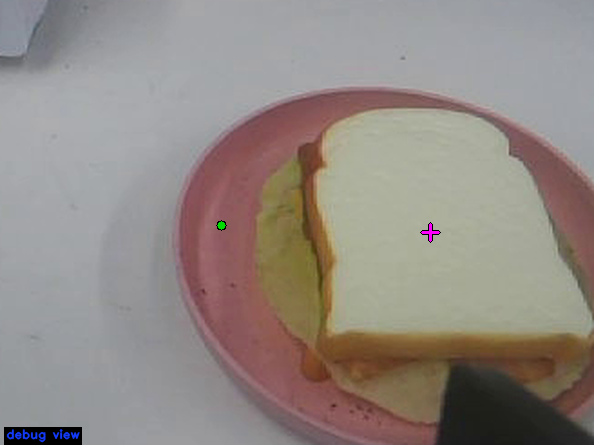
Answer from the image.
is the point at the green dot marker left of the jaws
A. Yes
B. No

B.

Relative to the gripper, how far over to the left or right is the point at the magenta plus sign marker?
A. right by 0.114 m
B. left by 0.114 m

A.

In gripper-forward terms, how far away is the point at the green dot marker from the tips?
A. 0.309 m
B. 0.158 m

A.

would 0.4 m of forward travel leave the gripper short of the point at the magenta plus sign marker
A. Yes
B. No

B.

